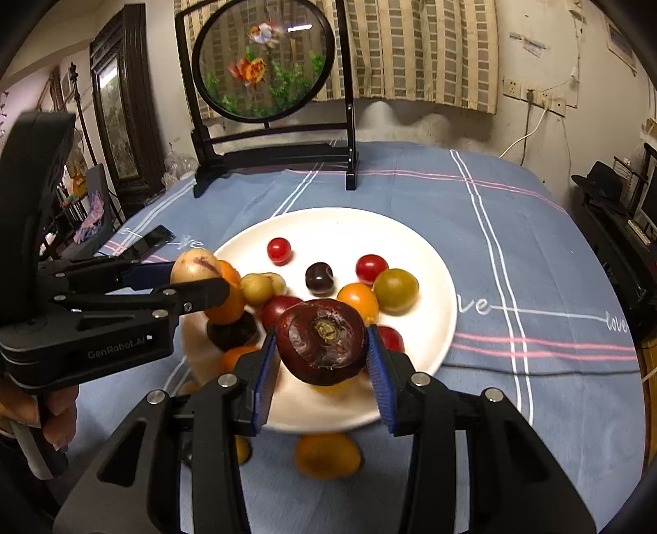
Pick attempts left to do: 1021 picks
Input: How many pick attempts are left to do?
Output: There are 1021 picks left to do.
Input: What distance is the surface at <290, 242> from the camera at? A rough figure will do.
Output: The depth is 29 centimetres.
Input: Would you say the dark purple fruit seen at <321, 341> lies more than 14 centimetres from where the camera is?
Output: No
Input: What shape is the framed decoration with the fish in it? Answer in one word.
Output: Oval
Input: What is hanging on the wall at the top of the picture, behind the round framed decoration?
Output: A patterned curtain
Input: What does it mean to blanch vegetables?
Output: Boil briefly, then cool quickly
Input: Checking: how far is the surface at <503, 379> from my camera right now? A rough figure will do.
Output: Depth: 16 centimetres.
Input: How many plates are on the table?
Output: There is one plate on the table.
